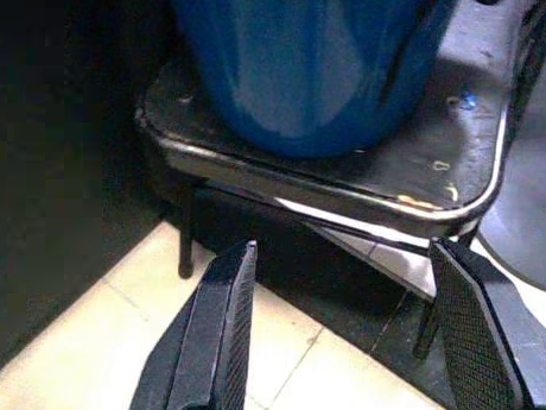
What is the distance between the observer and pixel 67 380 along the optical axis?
2.425 ft

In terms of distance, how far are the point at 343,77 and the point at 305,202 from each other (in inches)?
5.61

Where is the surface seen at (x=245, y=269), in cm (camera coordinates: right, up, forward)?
(-0.6, -1.3, 9.9)

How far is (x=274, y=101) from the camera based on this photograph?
0.410 meters

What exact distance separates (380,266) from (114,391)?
17.68 inches

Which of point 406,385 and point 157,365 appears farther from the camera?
point 406,385

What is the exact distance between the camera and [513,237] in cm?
75.6

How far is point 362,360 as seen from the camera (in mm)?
726

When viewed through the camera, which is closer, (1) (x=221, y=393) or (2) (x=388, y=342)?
(1) (x=221, y=393)

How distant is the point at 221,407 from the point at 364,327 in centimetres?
71.3

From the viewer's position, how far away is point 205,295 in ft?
0.288

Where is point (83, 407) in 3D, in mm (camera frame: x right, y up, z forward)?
(-276, -295, 722)

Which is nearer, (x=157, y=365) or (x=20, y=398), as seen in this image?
(x=157, y=365)

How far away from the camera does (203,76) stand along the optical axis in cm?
45.3

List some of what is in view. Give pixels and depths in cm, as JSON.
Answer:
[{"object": "black metal chair", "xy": [388, 169], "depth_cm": 45.2}]

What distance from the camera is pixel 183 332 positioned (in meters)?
0.081

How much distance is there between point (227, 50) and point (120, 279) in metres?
0.534

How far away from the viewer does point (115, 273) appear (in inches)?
32.26
